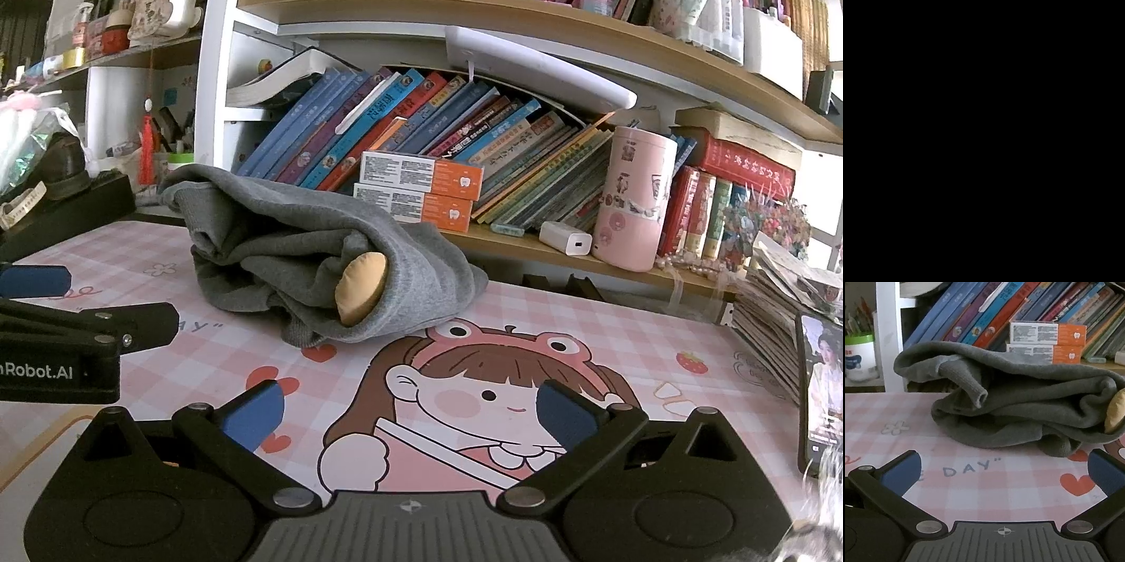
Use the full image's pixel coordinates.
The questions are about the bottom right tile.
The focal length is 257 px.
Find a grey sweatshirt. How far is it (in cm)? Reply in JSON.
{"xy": [1022, 403], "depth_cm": 27.2}
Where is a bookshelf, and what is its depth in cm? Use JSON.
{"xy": [1040, 314], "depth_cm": 51.1}
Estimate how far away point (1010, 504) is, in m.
0.202
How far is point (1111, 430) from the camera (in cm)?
24.2
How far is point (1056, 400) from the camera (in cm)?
26.6
